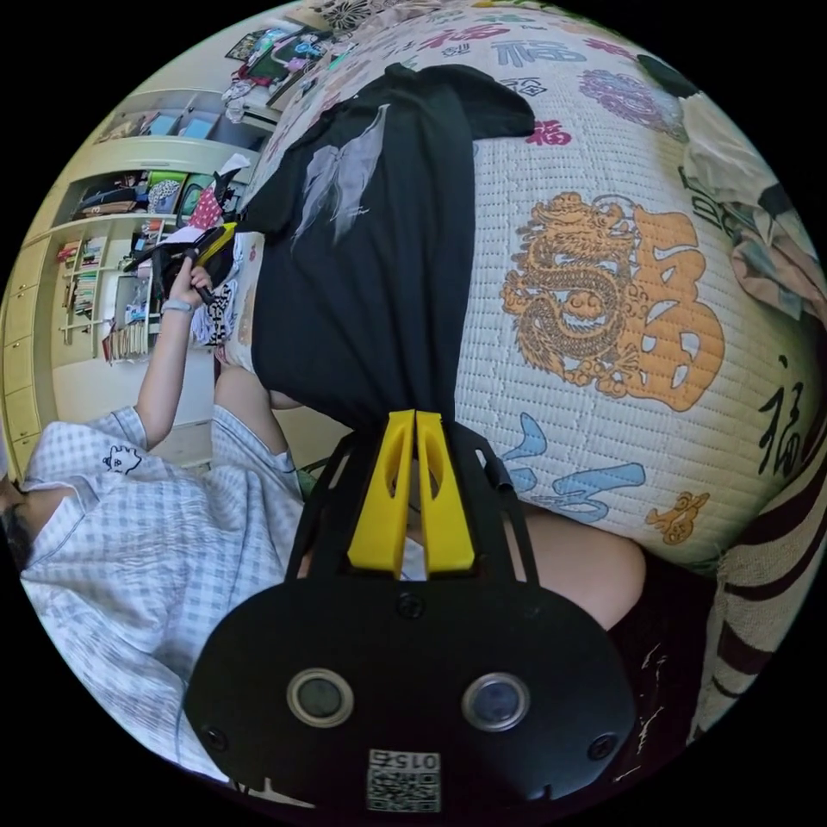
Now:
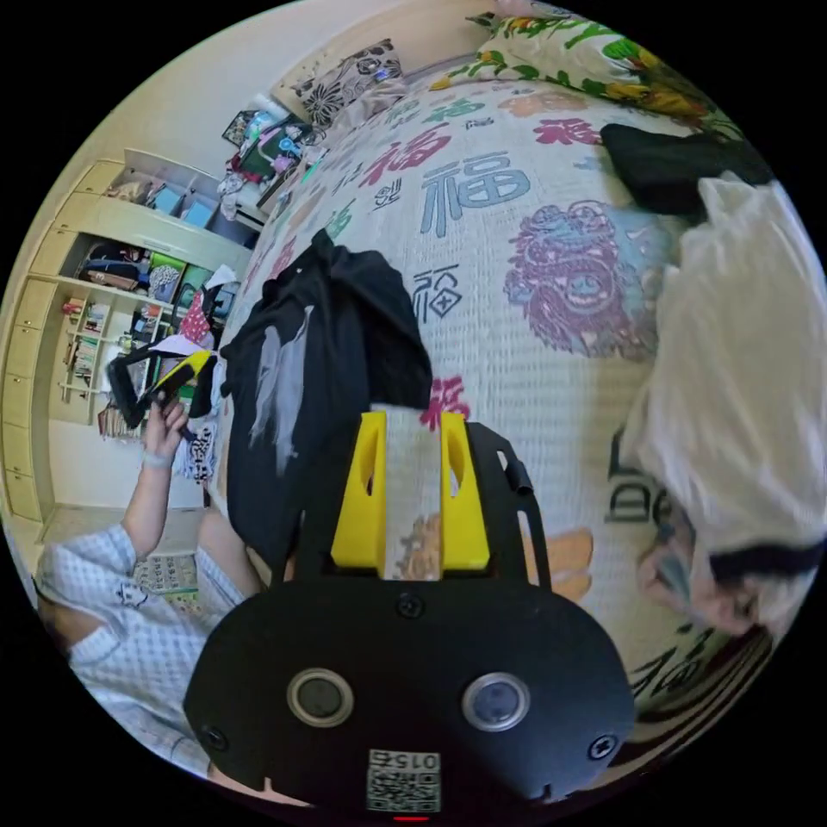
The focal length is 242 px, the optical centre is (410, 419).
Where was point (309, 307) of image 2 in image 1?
[385, 105]
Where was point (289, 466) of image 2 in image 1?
[354, 225]
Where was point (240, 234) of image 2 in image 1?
[246, 137]
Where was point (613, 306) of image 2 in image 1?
moved
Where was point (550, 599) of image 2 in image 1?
on the gripper
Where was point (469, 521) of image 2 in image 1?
moved
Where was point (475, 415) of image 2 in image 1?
[577, 138]
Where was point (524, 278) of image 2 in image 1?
moved
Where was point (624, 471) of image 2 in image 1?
out of view
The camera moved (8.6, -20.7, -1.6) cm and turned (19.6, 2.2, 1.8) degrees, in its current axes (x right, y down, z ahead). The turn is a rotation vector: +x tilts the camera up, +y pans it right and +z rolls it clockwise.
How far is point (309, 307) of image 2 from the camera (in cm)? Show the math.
Same point in image 1: (385, 105)
Lens distortion: too large to triangulate
Estimated depth ≈ 32.6 cm
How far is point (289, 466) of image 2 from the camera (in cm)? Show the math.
Same point in image 1: (354, 225)
Lens distortion: too large to triangulate
Estimated depth ≈ 32.2 cm
